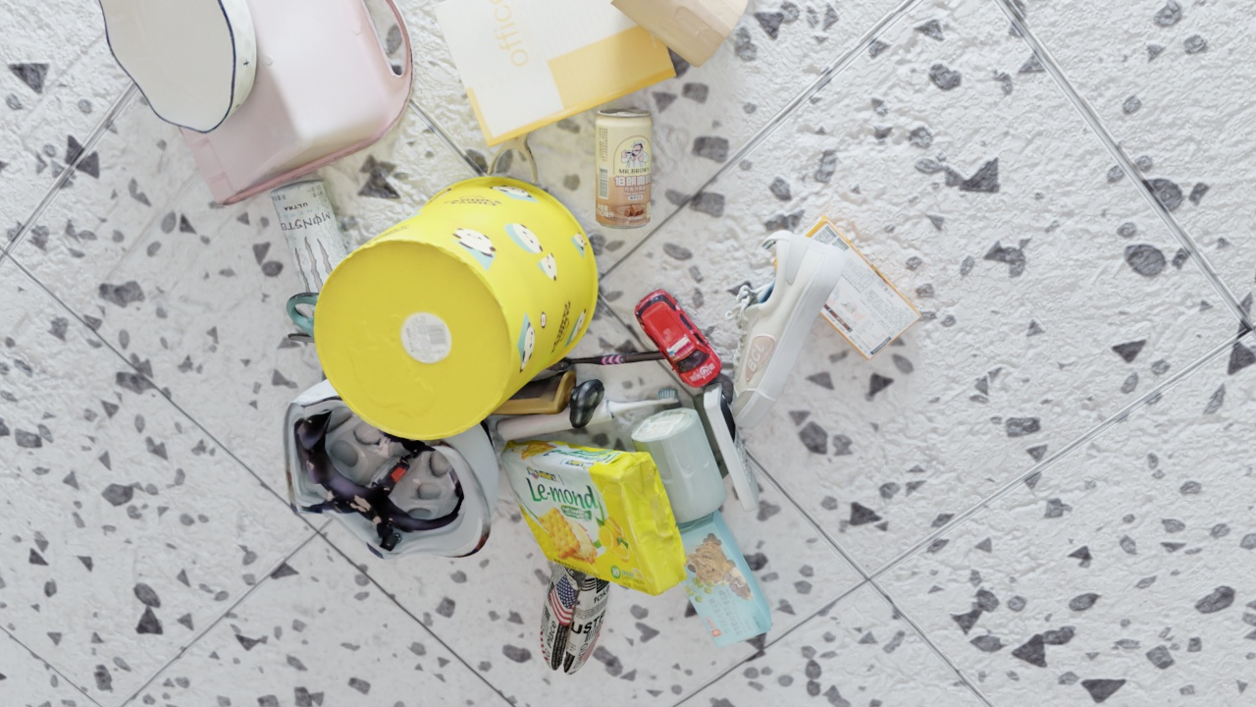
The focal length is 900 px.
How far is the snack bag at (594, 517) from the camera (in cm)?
102.4
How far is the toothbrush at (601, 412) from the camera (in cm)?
105.7
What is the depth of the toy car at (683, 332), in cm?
99.8
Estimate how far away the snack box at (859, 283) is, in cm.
96.9
